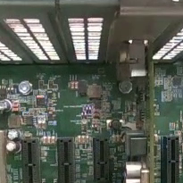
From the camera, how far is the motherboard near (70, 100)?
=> roughly 0.211 m
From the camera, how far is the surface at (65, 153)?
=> roughly 0.206 m
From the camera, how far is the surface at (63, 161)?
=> roughly 0.206 m
